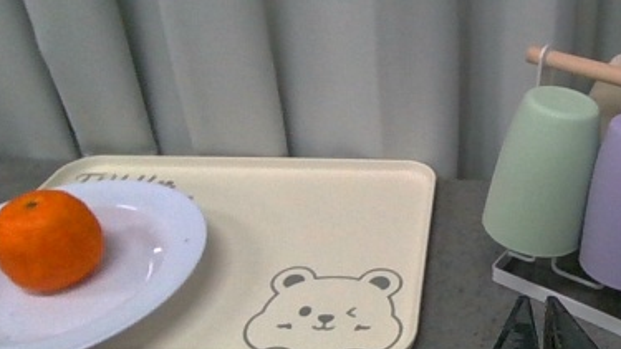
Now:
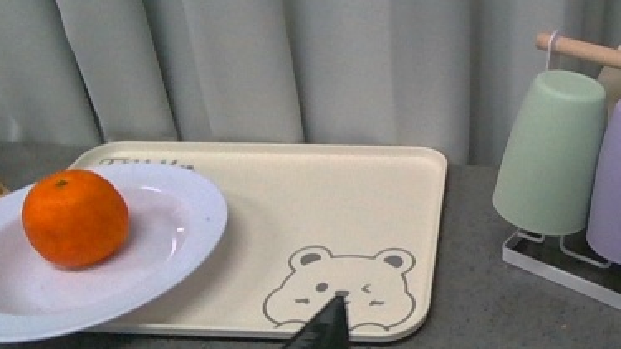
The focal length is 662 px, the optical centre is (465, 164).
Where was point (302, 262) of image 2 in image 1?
[284, 284]
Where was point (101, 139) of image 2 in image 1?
[78, 153]
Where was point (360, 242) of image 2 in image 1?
[345, 262]
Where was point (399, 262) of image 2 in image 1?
[386, 283]
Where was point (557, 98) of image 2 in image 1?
[548, 116]
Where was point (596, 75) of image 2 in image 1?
[589, 89]
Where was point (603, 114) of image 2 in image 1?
[596, 132]
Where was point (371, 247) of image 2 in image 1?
[357, 267]
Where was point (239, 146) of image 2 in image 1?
[221, 160]
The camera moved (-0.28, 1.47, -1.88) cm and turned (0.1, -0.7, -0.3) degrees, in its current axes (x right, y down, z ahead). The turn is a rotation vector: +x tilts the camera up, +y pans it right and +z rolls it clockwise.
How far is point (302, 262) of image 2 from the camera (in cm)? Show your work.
Match in image 1: (284, 284)
Lens distortion: small
Corrected for the turn = (284, 284) rotated by (-0.1, 0.7, 0.3) degrees = (292, 284)
Disparity in y = 284 − 262 = 22 px
Pixels from centre = 284 − 164 = 120 px
Depth = (focal length × move down − pixels from centre × move ahead) ÷ disparity = (662 × 1.47 − 120 × (-1.88)) ÷ 22 = (973.14 − (-225.6)) ÷ 22 = 1198.74 ÷ 22 = 54.5 cm
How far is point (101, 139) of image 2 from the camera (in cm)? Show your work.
Match in image 1: (78, 153)
Lens distortion: small
Corrected for the turn = (78, 153) rotated by (-0.1, 0.7, 0.3) degrees = (89, 152)
Disparity in y = 152 − 139 = 13 px
Pixels from centre = 152 − 164 = -12 px
Depth = (focal length × move down − pixels from centre × move ahead) ÷ disparity = (662 × 1.47 − (-12) × (-1.88)) ÷ 13 = (973.14 − 22.56) ÷ 13 = 950.58 ÷ 13 = 73.1 cm
